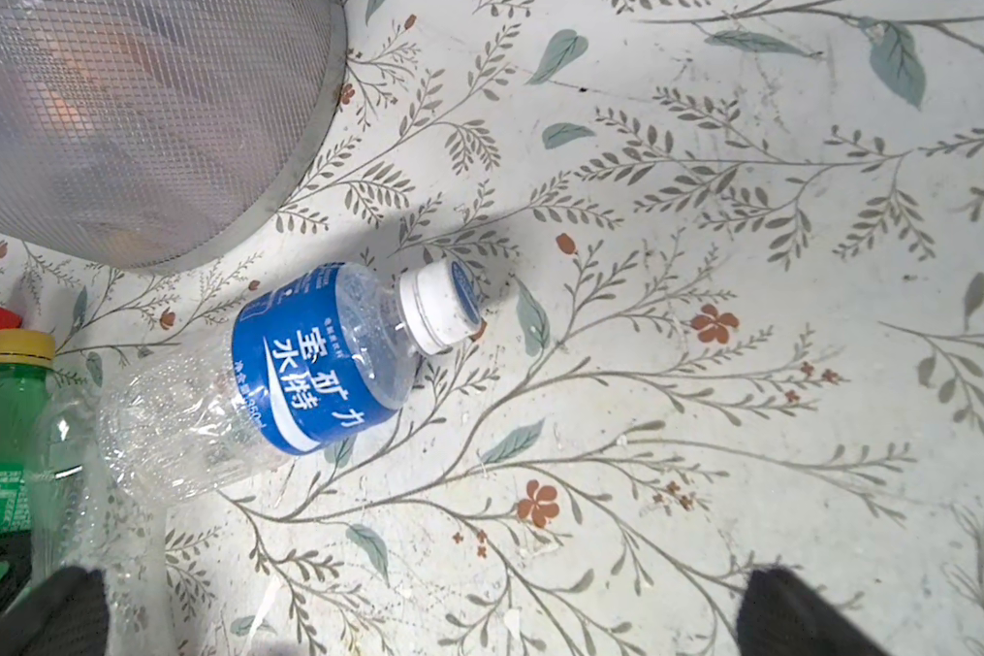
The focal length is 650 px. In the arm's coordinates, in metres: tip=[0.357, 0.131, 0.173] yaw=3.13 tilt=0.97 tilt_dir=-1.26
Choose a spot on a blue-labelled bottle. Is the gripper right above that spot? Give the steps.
Blue-labelled bottle: pixel (324, 358)
Spot straight below the gripper: (614, 573)
Gap right in the image ≈ -0.085 m
Gap up in the image ≈ 0.068 m
Image right, in the arm's axes = (cos(yaw), sin(yaw)) = (cos(3.13), sin(3.13)) = (-1.000, 0.012)
Image up, in the arm's axes = (-sin(yaw), cos(yaw)) = (-0.012, -1.000)
Move = gap right × image right + gap up × image up = -0.085 × (-1.000, 0.012) + 0.068 × (-0.012, -1.000) = (0.084, -0.069) m
Goal = tip + move = (0.357, 0.131) + (0.084, -0.069) = (0.441, 0.062) m
Distance to move = √(0.084² + (-0.069)²) = 0.109 m
Lined up (within 0.02 m)? 0.109 ≥ 0.02, so no
